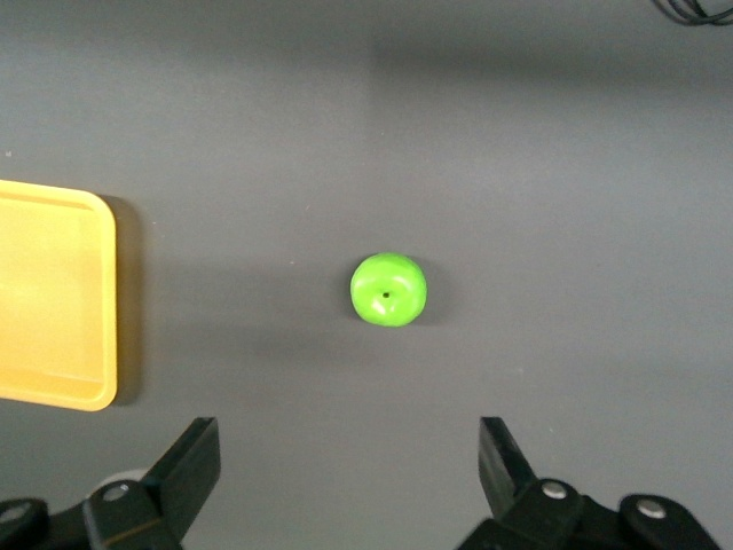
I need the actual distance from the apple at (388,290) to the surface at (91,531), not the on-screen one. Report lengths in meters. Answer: roughly 0.347 m
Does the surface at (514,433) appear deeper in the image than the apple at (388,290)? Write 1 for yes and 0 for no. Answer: 1
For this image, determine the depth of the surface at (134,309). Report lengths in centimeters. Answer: About 53.1 cm.
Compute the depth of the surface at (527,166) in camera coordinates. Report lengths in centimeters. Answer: Close to 46.5 cm.
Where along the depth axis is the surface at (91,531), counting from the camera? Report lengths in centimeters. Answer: Maybe 9.4 cm.
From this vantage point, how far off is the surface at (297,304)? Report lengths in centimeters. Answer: It's about 51.5 cm away.
